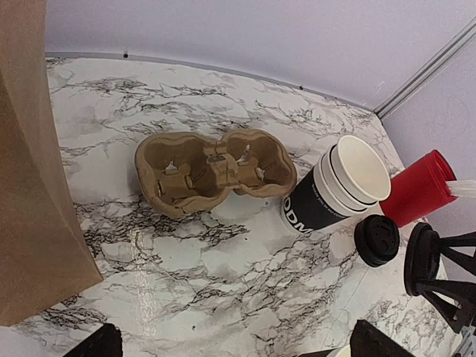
From the camera's view, to catch the brown cardboard carrier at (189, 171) before it topples sideways into the lid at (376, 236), put the support on its right or left side? Format: JSON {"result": "right"}
A vertical line starts at the photo's centre and slides sideways. To reach a side edge without ever crossing the lid, which way should it slide, left or right? Format: JSON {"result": "left"}
Scanning the camera image from right to left, does the brown cardboard carrier show up later than the gripper? Format: JSON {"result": "yes"}
Using top-left origin pixel coordinates, which of the brown cardboard carrier or the lid has the minimum vertical coordinate? Format: JSON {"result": "the brown cardboard carrier"}
